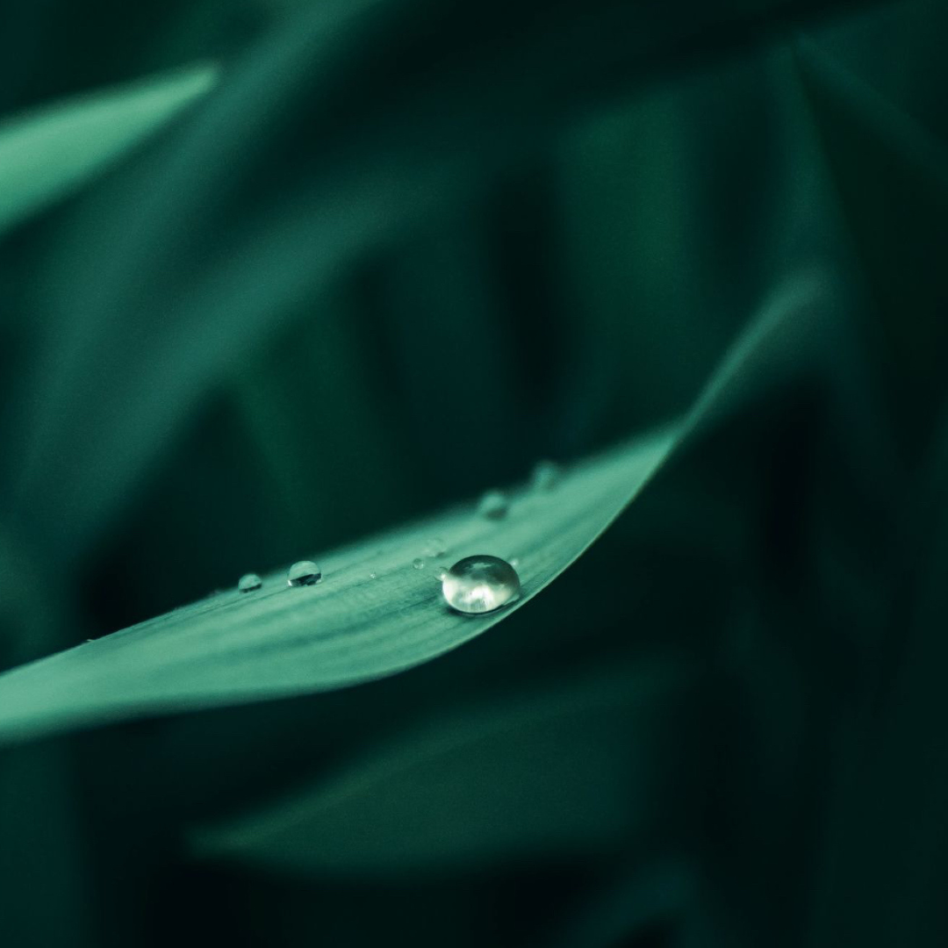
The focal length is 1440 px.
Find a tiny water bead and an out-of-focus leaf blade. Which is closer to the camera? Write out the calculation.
Tiny water bead: pixel (480, 584), depth ≈ 6.5 cm
Out-of-focus leaf blade: pixel (486, 786), depth ≈ 8.7 cm
Depths: 6.5 < 8.7
Closer: tiny water bead
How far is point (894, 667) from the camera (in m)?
0.08
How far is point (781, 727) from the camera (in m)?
0.09
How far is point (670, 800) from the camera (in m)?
0.09
